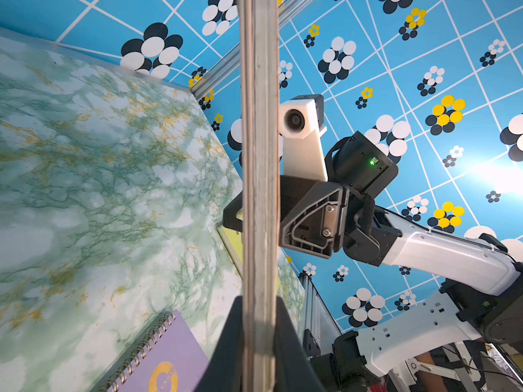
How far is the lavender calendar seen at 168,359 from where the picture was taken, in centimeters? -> About 25.7 cm.
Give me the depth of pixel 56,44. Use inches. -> Looks like 13.3 in.
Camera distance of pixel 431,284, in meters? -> Close to 0.729 m.
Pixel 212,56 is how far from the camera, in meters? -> Around 0.655 m.
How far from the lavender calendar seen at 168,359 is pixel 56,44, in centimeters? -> Around 47.6 cm, point to point.
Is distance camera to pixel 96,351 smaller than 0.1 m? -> no
